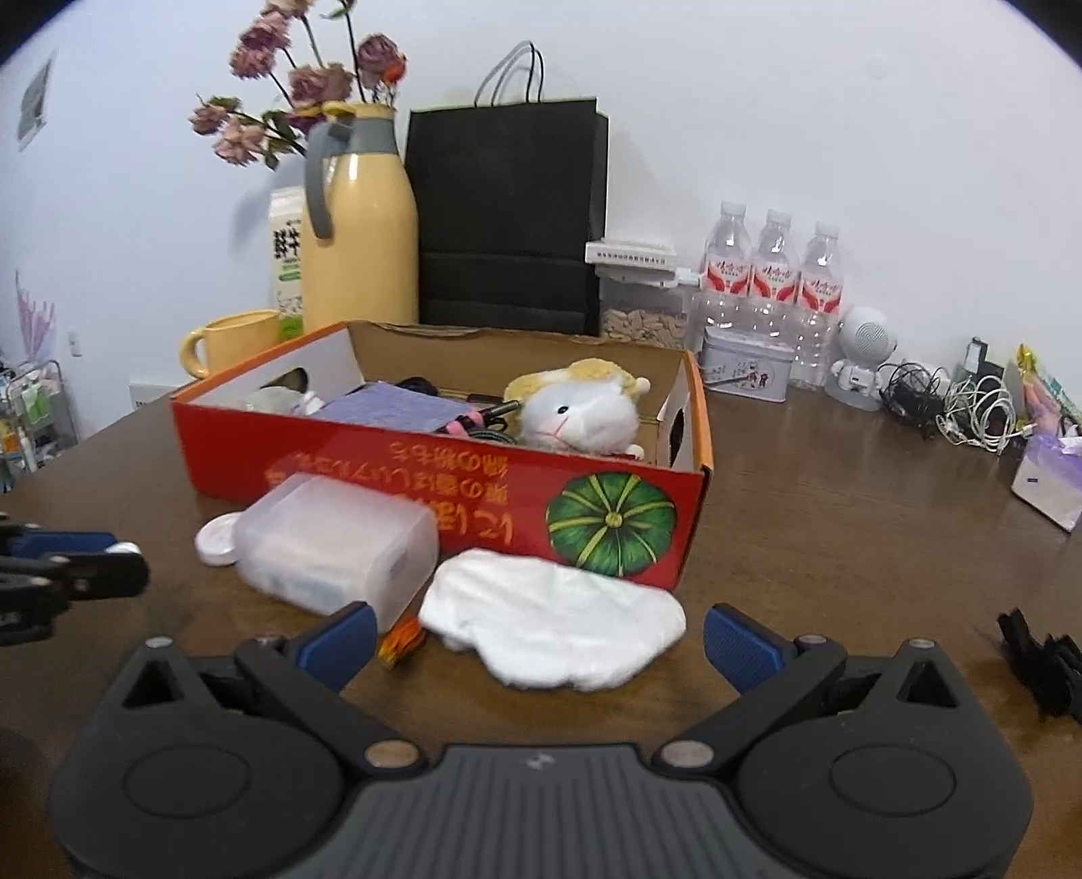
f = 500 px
For a 8 centimetres opening, is the white folded cloth narrow enough?
1. Yes
2. No

2. No

Which object has the greater depth, the white folded cloth or the small white robot speaker?
1. the small white robot speaker
2. the white folded cloth

1. the small white robot speaker

The tin or the white plush toy: which one is farther away from the camera?
1. the white plush toy
2. the tin

2. the tin

